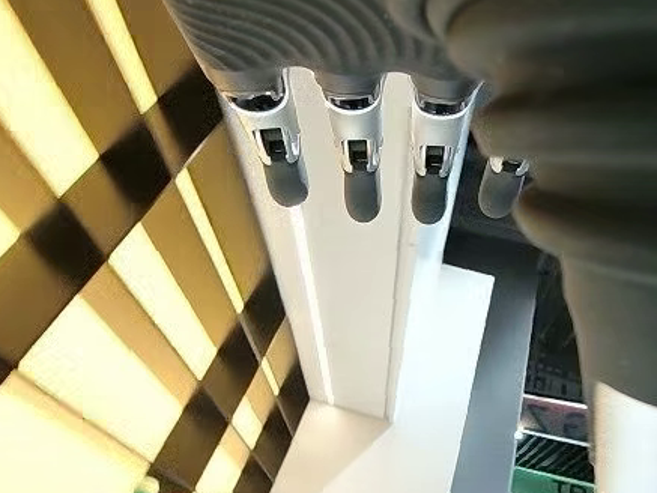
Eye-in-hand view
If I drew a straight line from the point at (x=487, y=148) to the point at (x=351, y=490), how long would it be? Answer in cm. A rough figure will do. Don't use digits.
one hundred forty-three centimetres
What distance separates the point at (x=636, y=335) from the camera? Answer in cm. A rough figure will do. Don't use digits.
six centimetres
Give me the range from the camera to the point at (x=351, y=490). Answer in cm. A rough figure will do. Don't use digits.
one hundred thirty centimetres
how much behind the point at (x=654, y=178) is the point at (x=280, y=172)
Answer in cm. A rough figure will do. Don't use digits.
eleven centimetres
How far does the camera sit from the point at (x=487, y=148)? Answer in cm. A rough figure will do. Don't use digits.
seven centimetres
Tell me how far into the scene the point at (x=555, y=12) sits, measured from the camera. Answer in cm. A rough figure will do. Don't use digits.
five centimetres
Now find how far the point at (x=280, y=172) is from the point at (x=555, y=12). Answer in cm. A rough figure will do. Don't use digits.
twelve centimetres
